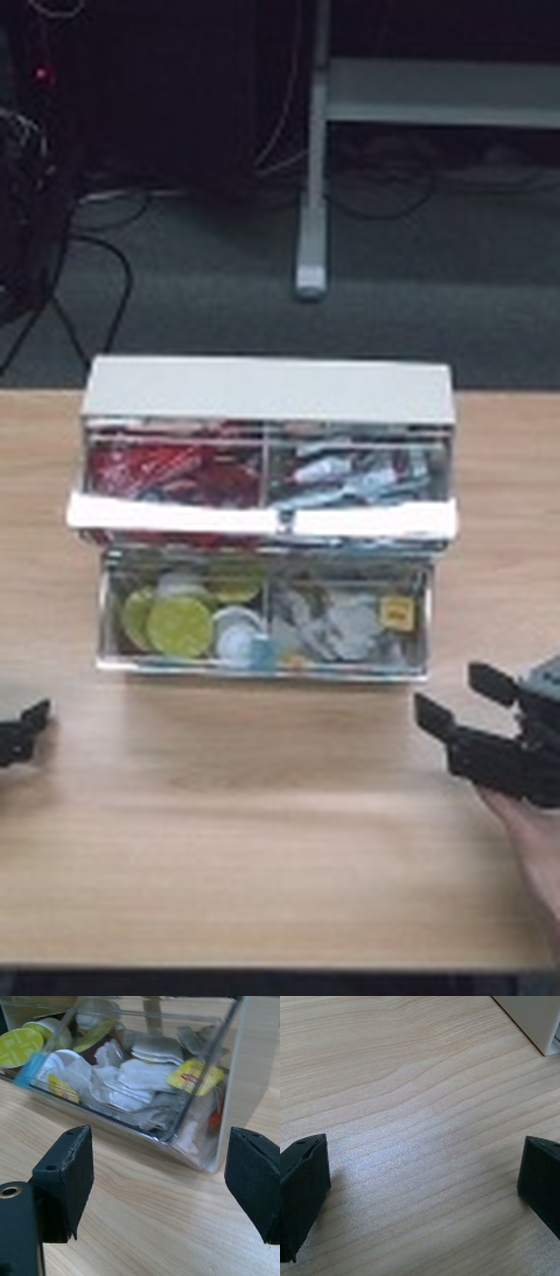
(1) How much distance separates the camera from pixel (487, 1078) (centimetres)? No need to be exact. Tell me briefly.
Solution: Approximately 14 centimetres.
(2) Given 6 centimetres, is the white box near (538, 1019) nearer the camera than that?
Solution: No.
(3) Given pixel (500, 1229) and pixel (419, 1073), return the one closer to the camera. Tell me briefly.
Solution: Pixel (500, 1229), I think.
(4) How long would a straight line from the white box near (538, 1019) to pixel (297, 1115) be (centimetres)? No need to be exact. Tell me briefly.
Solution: Around 13 centimetres.
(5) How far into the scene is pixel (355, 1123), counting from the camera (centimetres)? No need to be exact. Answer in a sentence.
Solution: Pixel (355, 1123) sits about 12 centimetres away.
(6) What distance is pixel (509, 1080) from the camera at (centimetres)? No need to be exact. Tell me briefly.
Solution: About 14 centimetres.
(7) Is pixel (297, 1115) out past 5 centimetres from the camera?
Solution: Yes.
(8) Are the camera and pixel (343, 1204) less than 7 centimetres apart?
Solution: No.
